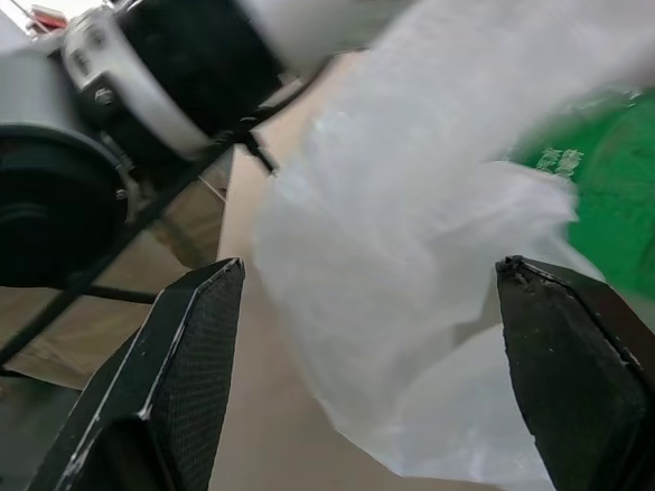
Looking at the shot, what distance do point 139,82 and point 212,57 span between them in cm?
2.6

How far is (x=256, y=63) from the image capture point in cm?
15.8

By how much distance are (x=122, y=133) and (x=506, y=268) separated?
5.32 inches

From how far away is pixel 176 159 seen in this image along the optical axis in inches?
6.72

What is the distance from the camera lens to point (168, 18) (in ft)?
0.466

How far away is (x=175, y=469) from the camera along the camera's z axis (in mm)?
62

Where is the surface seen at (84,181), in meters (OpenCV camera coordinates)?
(-0.080, -0.021, 0.143)

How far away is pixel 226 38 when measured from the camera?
150 millimetres

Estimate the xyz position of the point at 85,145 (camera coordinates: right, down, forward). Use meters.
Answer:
(-0.079, -0.033, 0.143)

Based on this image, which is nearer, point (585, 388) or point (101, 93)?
point (585, 388)

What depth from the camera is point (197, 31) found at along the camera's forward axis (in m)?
0.145

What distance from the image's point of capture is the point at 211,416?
75 mm

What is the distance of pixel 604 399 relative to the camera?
0.202 feet

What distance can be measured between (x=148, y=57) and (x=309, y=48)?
5.7 centimetres

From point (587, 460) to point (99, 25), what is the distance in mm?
173

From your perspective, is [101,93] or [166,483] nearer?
[166,483]

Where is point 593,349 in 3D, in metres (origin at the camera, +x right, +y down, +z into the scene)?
(0.039, 0.015, 0.065)

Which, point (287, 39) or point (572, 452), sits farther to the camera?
point (287, 39)

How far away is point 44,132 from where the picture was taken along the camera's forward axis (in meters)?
0.135

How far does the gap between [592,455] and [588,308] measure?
0.022 meters
